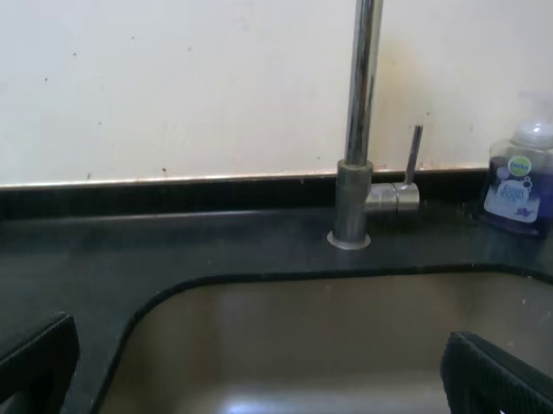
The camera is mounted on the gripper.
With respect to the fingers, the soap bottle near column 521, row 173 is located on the right.
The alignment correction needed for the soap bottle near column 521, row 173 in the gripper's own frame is 272 millimetres right and 80 millimetres down.
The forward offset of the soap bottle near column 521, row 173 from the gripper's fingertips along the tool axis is 302 millimetres.
